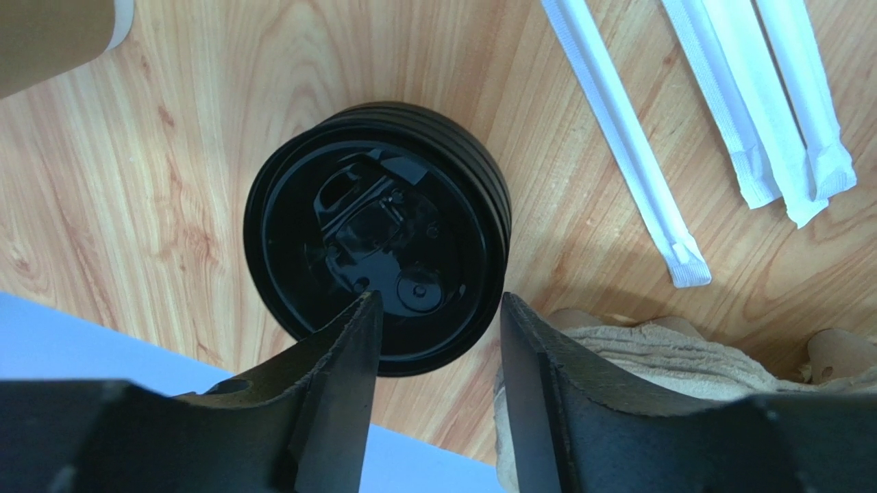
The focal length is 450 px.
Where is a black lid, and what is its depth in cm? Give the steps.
Location: (379, 214)
Endpoints: (256, 178), (502, 285)
Span in pixels = sqrt((502 - 256)**2 + (285 - 178)**2) = 268 px
True span ~ 8.4 cm
Depth = focal length * true span / span in pixels = 450 * 8.4 / 268 = 14.1 cm
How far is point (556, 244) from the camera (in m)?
0.192
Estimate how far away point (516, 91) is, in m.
0.160
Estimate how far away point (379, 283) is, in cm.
15.7
